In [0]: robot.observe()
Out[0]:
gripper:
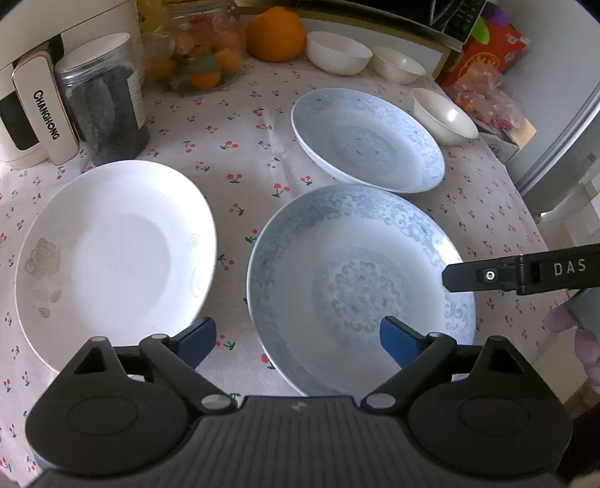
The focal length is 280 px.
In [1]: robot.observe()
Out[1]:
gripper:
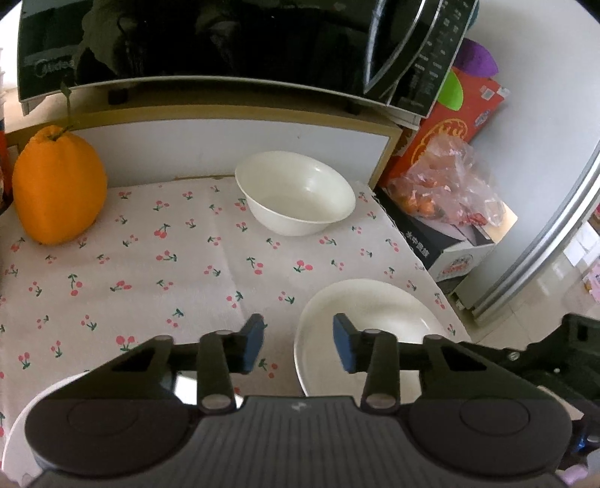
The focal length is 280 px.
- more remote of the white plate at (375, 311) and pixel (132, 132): Pixel (132, 132)
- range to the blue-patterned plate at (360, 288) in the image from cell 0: 20.7 cm
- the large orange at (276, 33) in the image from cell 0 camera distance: 31.8 cm
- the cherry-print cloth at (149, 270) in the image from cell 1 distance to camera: 19.6 cm
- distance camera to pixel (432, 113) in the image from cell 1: 43.8 cm
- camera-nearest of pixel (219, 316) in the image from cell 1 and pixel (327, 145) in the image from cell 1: Pixel (219, 316) in the image from cell 1
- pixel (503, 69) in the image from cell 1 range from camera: 43.6 cm
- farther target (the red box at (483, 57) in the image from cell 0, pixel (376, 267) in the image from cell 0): The red box at (483, 57) in the image from cell 0
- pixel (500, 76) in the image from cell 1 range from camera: 45.3 cm
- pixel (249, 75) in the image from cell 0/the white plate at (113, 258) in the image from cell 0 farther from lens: Pixel (249, 75) in the image from cell 0
